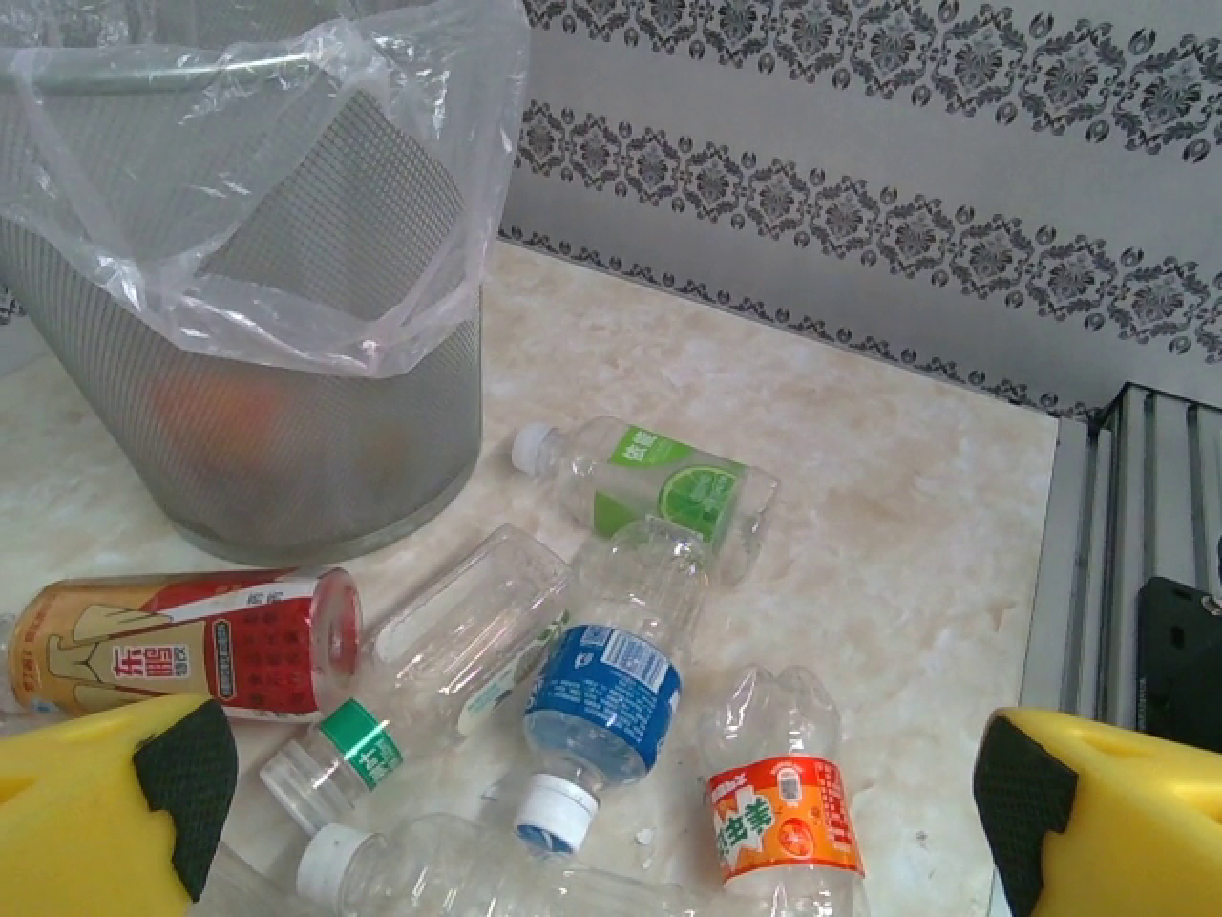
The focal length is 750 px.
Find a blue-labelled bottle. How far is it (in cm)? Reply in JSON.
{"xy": [604, 698], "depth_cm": 32.1}
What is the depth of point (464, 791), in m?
0.35
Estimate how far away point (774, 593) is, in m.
0.44
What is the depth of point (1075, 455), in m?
0.55
